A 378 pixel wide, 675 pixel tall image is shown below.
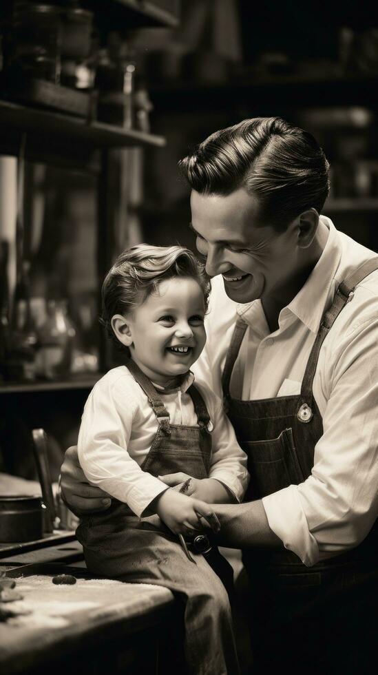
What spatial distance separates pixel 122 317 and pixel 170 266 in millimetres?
149

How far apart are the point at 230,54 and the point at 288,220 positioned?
11.8 ft

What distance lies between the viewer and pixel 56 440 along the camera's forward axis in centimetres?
310

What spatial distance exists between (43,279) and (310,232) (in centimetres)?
174

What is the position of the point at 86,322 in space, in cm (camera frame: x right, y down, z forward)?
(-37, -6, 340)

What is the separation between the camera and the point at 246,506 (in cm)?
174

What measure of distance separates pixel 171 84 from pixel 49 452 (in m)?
2.62

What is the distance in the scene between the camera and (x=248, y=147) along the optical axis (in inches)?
70.9

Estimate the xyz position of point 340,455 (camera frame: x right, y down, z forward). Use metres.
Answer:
(0.27, 0.21, 1.69)

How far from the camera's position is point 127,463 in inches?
65.4

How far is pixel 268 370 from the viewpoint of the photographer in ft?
6.47

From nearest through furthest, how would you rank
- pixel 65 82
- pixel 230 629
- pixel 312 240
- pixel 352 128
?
pixel 230 629 → pixel 312 240 → pixel 65 82 → pixel 352 128

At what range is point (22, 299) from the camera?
9.60ft

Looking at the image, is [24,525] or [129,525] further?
[24,525]

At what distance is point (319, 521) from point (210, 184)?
66 centimetres

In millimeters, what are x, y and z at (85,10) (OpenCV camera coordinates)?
(-320, -1011, 2893)

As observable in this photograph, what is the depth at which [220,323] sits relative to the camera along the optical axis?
7.02 feet

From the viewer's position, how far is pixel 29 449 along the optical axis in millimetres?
2879

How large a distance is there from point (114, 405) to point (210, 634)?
442mm

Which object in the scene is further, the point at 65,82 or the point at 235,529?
the point at 65,82

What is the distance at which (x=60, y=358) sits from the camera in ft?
9.87

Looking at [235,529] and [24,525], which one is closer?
[235,529]

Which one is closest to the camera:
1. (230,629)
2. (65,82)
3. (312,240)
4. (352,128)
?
(230,629)
